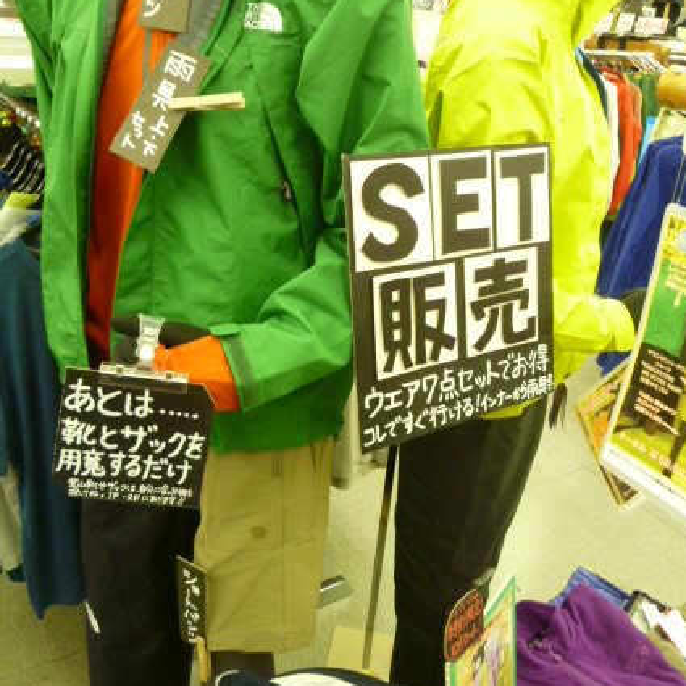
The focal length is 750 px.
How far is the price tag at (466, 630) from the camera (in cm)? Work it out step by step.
Edges: (471, 589), (457, 659)
Actual size ≈ 10.1 cm
Size in pixels = √((471 − 457)² + (659 − 589)²) = 71 px
Depth = focal length × actual size ÷ size in pixels = 750 × 10.1 ÷ 71 = 106.7 cm
